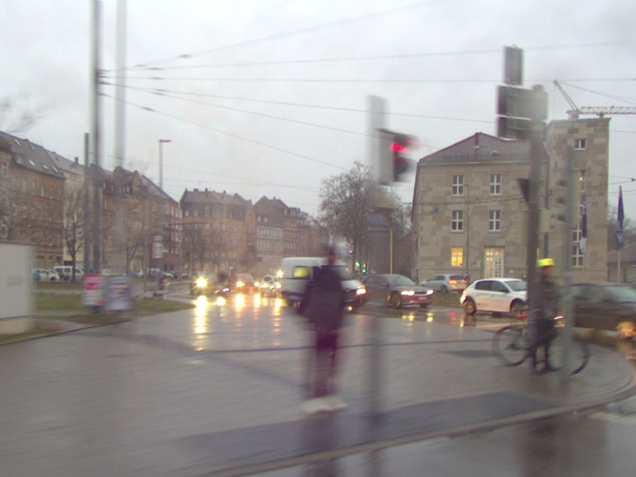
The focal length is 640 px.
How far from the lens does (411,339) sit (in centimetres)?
1451

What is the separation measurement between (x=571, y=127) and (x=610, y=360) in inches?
2251

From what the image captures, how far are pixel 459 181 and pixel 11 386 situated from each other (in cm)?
6375

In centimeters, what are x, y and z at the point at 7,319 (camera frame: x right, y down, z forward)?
(-620, 155, 1215)

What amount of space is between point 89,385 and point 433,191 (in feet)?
206

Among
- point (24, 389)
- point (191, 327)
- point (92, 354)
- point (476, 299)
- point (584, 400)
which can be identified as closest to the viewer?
point (24, 389)

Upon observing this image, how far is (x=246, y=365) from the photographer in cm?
989

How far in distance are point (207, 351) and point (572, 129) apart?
201 ft

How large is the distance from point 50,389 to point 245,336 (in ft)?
23.2

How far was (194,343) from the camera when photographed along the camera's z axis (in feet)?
39.6

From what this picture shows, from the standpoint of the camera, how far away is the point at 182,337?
13356 millimetres

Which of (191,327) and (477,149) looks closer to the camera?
(191,327)

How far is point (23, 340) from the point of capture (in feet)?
38.2

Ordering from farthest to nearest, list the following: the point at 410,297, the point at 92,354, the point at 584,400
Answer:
the point at 410,297
the point at 92,354
the point at 584,400

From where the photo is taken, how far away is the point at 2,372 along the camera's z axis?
8104 mm

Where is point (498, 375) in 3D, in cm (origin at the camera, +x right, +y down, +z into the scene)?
(272, 204, 1014)

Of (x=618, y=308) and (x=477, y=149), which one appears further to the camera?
(x=477, y=149)

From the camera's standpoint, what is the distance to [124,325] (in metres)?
15.4

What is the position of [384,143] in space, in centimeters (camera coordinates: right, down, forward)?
(73, -102, 749)

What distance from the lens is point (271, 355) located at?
10.8 m

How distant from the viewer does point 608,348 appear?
1478 cm

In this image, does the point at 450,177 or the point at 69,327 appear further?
the point at 450,177

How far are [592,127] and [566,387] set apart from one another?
60948mm
